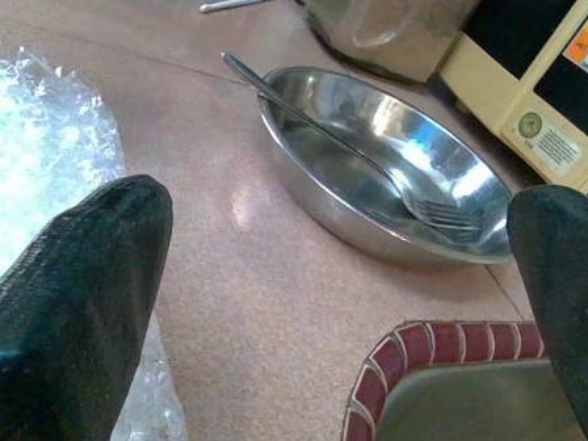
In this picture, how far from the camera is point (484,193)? Roughly 30.3 centimetres
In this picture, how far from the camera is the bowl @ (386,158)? Roughly 32.5 centimetres
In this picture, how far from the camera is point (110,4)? Roughly 34.4 centimetres
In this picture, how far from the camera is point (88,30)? Roughly 30.4 centimetres
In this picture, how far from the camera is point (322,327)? Roughly 20.3 centimetres
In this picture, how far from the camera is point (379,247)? Roughly 23.6 centimetres
